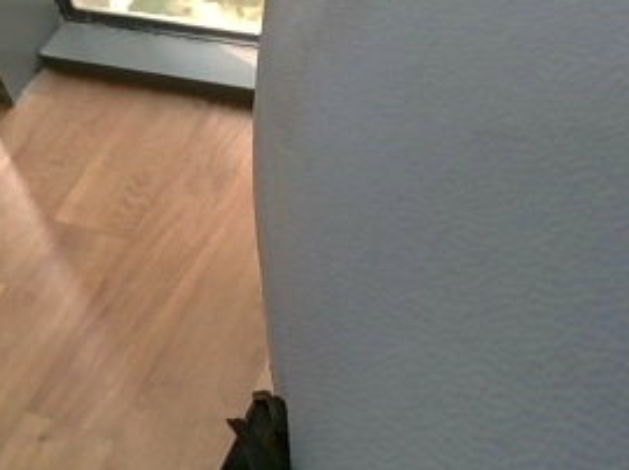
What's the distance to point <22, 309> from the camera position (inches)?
Relative to the camera, point <22, 309> sits at a depth of 39.2 inches.
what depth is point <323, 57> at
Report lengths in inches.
From the look of it, point <323, 57> is 3.5 inches from the camera.
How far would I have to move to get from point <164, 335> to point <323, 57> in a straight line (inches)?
The real-world distance between point <164, 335> and point <323, 57> is approximately 34.7 inches.
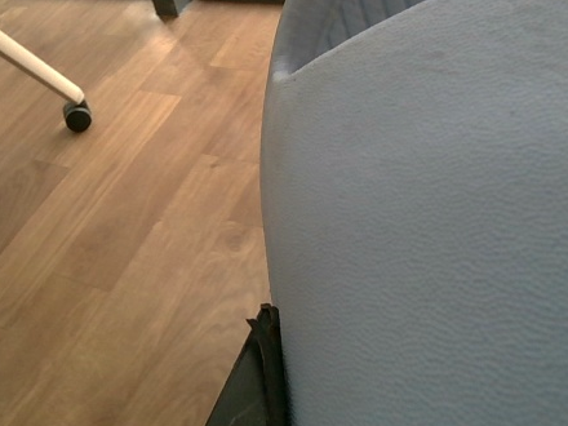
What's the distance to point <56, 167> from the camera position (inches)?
Relative to the camera, point <56, 167> sits at a depth of 36.3 inches.
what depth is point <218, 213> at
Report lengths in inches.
From the look of it, point <218, 213> is 30.9 inches from the camera.
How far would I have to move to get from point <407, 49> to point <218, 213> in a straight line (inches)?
The real-world distance between point <407, 49> and point <218, 213> is approximately 28.5 inches.
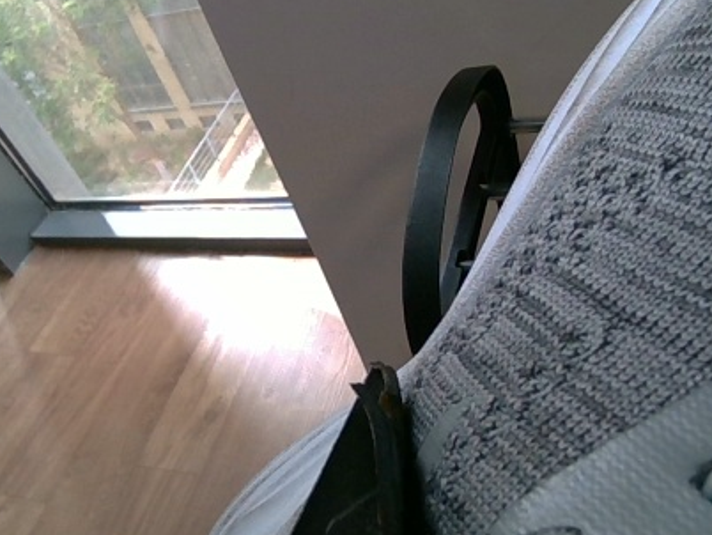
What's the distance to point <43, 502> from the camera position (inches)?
Relative to the camera, point <43, 502> sits at a depth of 42.8 inches.
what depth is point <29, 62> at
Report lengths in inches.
From the look of it, point <29, 62> is 55.4 inches from the camera.
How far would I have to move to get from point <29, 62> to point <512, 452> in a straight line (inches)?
The real-world distance between point <29, 62> and point <512, 452> is approximately 61.4 inches.
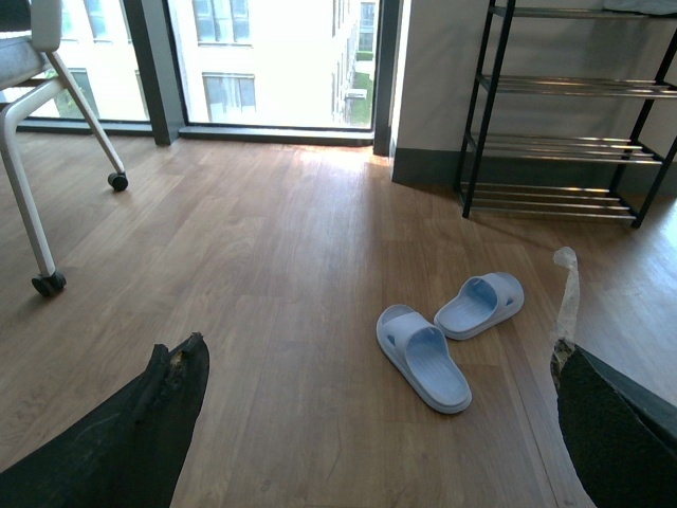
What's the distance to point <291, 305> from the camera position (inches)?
Relative to the camera, point <291, 305> sits at a depth of 34.6 inches.
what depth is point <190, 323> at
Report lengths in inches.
From the look of it, point <190, 323> is 32.8 inches from the camera.
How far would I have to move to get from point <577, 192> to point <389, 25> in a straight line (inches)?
The real-world distance between point <577, 192> and point <389, 25> is approximately 31.9 inches.
